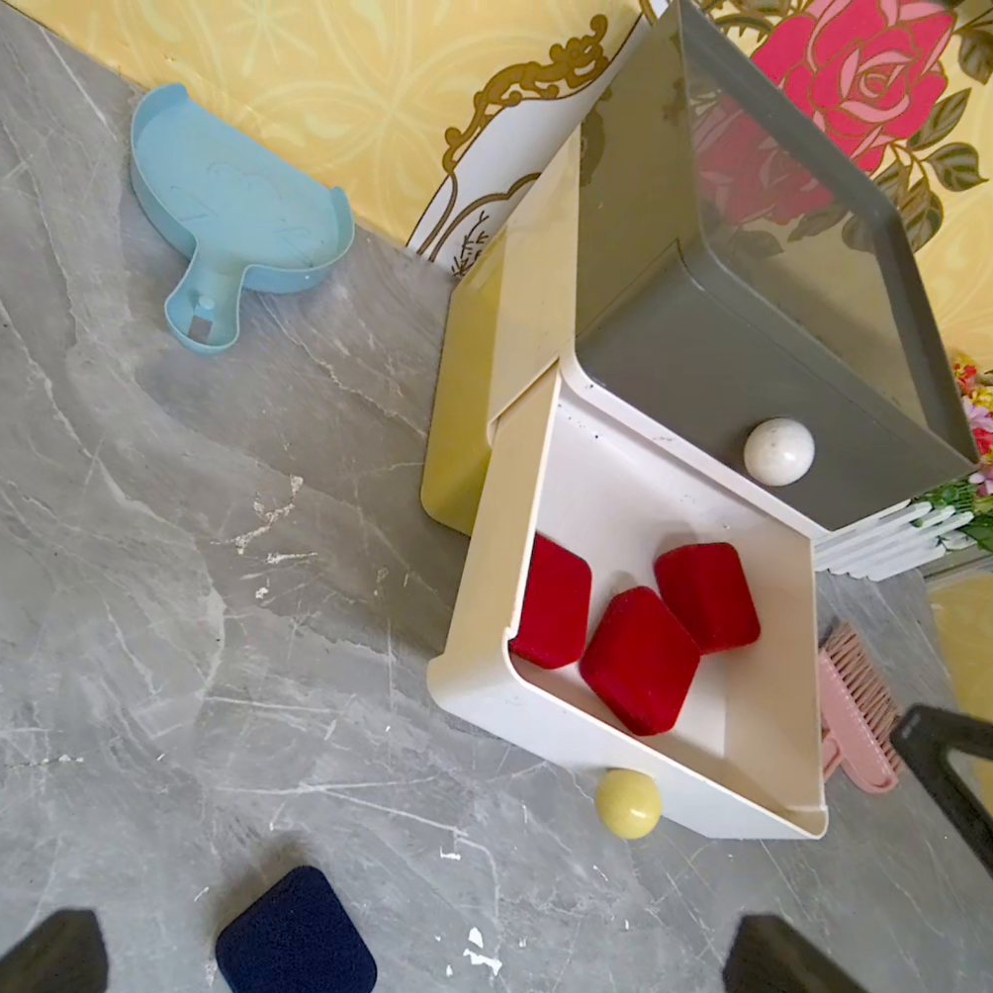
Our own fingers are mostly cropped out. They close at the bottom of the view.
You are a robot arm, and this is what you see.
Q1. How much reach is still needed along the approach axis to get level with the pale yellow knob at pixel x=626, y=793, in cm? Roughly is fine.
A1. 16 cm.

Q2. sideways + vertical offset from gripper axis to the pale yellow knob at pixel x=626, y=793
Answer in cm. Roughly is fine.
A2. 10 cm to the right and 12 cm down.

